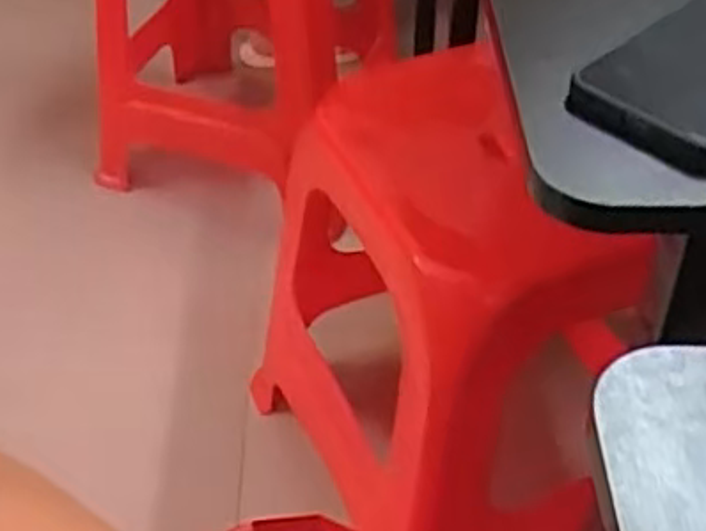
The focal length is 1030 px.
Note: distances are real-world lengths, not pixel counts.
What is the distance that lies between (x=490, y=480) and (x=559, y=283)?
0.720 ft

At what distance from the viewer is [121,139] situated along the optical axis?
5.077ft

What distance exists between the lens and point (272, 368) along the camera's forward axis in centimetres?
120.3

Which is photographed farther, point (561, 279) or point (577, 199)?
point (561, 279)

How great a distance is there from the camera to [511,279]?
78.1 cm

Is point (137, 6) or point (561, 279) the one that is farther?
point (137, 6)

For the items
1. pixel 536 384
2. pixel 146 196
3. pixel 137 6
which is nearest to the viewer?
pixel 536 384

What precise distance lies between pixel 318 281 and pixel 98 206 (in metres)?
0.738

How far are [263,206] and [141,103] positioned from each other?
23.8 centimetres

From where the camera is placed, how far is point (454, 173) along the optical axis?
3.133 feet

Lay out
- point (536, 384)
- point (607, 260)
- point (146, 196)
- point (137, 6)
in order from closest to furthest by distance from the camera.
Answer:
point (607, 260), point (536, 384), point (137, 6), point (146, 196)

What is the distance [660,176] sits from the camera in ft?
1.408

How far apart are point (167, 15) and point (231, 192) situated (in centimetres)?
28.5

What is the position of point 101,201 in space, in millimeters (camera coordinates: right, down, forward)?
(-452, -115, 1832)

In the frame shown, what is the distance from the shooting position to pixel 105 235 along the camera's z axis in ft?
5.925

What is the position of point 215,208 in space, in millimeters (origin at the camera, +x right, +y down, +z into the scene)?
(-212, -88, 1578)

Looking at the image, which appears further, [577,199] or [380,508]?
[380,508]

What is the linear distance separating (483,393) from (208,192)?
0.808 m

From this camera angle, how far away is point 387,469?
3.172ft

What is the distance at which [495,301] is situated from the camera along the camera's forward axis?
2.636ft

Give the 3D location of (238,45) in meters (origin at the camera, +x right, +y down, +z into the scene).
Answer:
(-0.210, -0.404, 1.861)

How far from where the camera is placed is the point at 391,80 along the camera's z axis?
986mm
